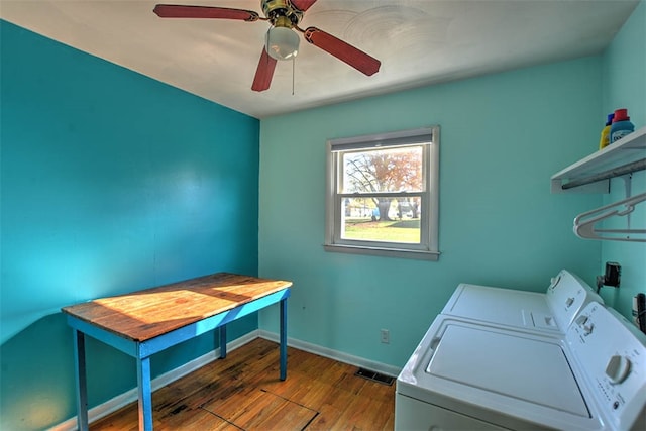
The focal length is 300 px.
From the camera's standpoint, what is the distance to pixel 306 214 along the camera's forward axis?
2975mm

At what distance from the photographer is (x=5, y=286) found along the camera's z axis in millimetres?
1610

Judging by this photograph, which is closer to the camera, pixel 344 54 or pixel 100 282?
pixel 344 54

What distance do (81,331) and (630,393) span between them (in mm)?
2394

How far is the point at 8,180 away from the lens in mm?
1621

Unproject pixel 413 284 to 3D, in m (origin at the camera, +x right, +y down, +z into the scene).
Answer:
(0.74, 0.56, 2.43)

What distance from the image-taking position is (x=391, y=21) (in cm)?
155

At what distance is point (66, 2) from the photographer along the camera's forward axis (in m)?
1.45

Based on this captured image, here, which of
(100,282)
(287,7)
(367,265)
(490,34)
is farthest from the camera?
(367,265)

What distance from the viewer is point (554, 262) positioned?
1964mm

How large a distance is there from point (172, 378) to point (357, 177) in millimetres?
2321

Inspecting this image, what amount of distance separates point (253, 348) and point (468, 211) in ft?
7.82

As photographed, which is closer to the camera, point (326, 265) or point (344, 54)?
point (344, 54)

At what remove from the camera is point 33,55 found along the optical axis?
5.55 feet

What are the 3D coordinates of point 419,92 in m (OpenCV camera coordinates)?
(0.78, -0.99, 2.39)

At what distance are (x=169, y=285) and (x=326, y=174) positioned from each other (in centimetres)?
165

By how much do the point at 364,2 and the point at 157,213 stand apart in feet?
6.65

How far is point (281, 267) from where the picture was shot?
3.12m

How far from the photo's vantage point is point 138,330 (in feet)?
4.95

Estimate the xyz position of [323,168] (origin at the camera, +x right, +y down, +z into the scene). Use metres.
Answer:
(0.00, -0.46, 2.87)

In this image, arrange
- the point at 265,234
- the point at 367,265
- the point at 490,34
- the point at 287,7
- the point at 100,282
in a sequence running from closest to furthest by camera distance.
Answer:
1. the point at 287,7
2. the point at 490,34
3. the point at 100,282
4. the point at 367,265
5. the point at 265,234

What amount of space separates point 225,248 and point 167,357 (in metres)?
1.02

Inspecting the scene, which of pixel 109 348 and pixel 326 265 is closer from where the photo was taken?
pixel 109 348
